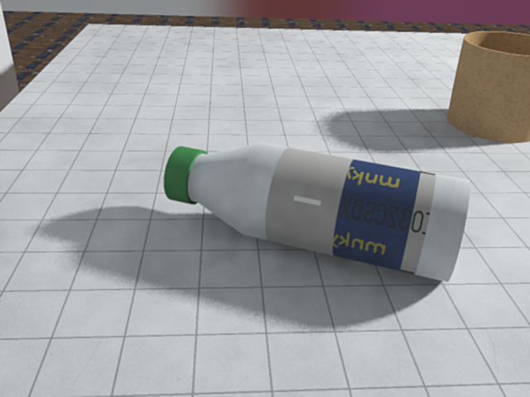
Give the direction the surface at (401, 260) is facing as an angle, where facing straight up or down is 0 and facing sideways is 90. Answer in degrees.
71

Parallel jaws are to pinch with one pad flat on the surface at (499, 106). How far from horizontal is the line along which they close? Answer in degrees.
2

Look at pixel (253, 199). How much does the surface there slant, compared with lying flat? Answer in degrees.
70

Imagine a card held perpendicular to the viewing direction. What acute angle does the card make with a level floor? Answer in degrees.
59

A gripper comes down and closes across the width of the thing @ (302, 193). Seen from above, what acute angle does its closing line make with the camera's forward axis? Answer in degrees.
19

